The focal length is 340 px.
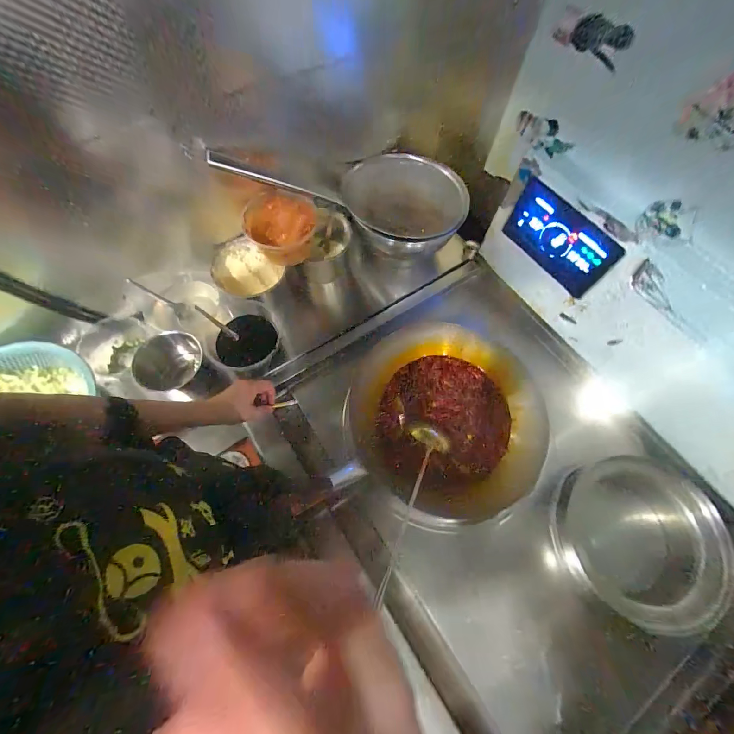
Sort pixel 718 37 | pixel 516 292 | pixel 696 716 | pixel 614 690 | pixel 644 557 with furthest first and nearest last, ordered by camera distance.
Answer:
pixel 516 292
pixel 644 557
pixel 614 690
pixel 696 716
pixel 718 37

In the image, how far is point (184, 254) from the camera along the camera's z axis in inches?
29.71

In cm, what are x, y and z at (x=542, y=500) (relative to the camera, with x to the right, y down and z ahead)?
(44.5, 34.0, 85.9)

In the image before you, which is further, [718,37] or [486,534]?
[486,534]

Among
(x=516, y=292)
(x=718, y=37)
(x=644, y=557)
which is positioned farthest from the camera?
(x=516, y=292)

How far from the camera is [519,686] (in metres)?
0.688

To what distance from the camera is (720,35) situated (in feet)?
1.464

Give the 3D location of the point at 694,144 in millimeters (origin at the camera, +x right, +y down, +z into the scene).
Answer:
(489, -332, 505)

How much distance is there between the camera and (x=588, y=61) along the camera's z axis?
543 mm

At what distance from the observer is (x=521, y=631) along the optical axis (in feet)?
2.468

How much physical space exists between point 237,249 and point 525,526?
0.997 metres

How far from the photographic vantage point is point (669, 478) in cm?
70.8

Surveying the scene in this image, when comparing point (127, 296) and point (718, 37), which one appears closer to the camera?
point (718, 37)

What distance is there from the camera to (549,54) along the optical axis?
568 mm

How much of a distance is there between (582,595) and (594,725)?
20.5 centimetres

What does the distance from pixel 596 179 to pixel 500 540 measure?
0.835m

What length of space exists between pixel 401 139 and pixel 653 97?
45.9 centimetres

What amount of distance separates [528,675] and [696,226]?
90.2cm

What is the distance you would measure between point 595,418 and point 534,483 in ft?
0.732

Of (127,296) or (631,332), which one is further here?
(127,296)

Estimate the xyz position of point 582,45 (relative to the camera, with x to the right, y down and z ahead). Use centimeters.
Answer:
(34.0, -50.7, 53.2)

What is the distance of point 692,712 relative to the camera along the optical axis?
1.843ft

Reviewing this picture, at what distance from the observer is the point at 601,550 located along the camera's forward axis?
2.461ft
